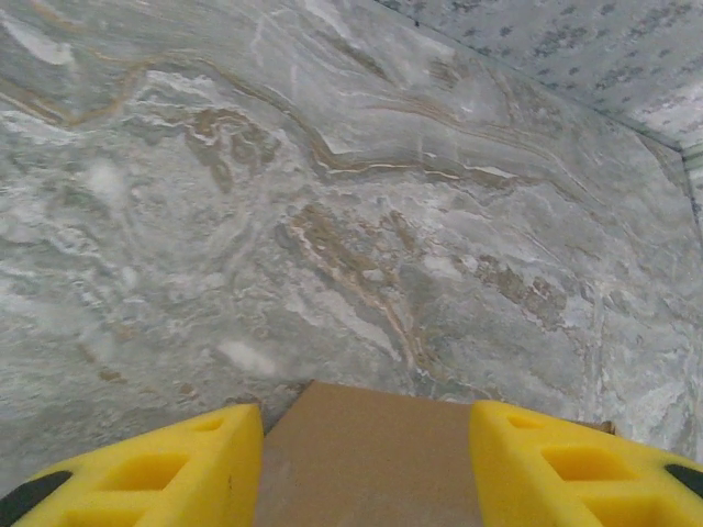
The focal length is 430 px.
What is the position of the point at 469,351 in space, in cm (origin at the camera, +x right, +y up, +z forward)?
(8.3, -6.5, 31.7)

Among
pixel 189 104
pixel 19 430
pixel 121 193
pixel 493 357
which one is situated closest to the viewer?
pixel 19 430

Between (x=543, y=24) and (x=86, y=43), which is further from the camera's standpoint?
(x=543, y=24)

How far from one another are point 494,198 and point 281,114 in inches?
7.76

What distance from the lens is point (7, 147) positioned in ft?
0.607

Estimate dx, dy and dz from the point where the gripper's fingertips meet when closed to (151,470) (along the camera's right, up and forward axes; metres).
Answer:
(-0.036, 0.000, -0.021)

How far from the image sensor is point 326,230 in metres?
0.268

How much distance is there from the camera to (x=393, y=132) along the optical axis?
1.036 feet

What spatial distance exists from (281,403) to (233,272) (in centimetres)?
7.5

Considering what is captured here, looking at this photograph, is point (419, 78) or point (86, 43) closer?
point (86, 43)

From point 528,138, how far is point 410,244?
7.92 inches

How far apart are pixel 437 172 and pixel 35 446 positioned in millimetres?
290

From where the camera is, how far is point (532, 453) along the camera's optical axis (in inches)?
2.60

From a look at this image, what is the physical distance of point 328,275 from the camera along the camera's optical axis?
26.3cm

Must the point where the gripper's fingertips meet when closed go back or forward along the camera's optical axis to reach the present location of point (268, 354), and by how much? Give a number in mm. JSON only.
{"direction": "forward", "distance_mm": 140}

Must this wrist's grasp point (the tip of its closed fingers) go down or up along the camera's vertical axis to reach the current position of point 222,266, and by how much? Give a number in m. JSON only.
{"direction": "up", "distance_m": 0.034}

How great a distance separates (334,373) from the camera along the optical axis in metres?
0.252

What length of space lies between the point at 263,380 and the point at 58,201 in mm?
129

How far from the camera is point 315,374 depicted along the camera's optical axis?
246 mm

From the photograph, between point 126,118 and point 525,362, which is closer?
point 126,118

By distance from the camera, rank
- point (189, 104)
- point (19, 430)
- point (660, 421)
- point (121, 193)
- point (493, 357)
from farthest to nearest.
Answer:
point (660, 421) → point (493, 357) → point (189, 104) → point (121, 193) → point (19, 430)

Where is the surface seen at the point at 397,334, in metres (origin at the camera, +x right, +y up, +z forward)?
(0.026, -0.046, 0.284)

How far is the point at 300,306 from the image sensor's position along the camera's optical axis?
0.815ft

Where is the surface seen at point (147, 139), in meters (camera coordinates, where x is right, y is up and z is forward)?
(-0.107, 0.063, 0.218)

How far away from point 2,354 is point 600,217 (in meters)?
0.509

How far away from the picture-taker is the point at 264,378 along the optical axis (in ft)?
0.751

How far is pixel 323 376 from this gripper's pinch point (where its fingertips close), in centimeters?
16.0
